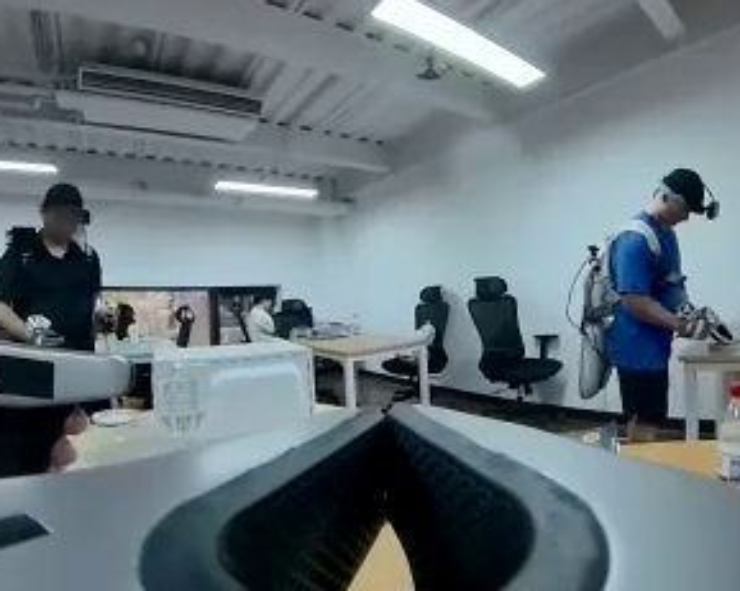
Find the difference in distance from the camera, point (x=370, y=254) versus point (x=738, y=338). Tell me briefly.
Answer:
354 cm behind.
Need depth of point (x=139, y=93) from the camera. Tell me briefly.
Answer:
234 cm.
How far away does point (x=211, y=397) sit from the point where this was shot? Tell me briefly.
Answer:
Close to 104 cm.
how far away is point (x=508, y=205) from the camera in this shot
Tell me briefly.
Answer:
Looks like 328 cm.
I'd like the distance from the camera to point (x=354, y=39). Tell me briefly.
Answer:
Around 232 cm.
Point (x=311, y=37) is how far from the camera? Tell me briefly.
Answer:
215 cm from the camera.
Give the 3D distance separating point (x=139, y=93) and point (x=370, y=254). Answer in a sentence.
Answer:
It's about 331 cm.
